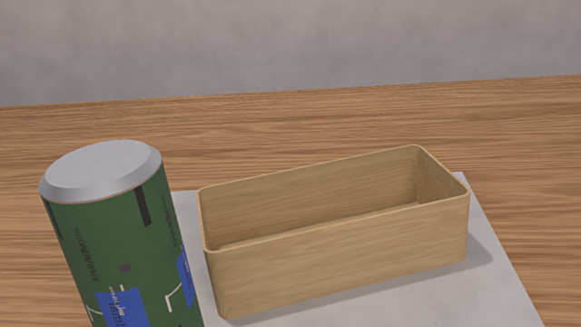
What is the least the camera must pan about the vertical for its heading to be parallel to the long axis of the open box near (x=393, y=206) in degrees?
80

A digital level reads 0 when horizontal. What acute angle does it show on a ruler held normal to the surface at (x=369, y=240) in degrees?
0

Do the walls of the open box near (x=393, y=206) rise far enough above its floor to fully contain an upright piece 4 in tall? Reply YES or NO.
NO.

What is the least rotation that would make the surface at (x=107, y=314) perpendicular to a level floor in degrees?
0

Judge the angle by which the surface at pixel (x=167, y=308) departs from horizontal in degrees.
90

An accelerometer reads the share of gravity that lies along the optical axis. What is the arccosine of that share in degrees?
62

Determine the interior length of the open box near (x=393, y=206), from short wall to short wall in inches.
7

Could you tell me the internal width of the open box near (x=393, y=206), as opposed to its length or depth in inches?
3

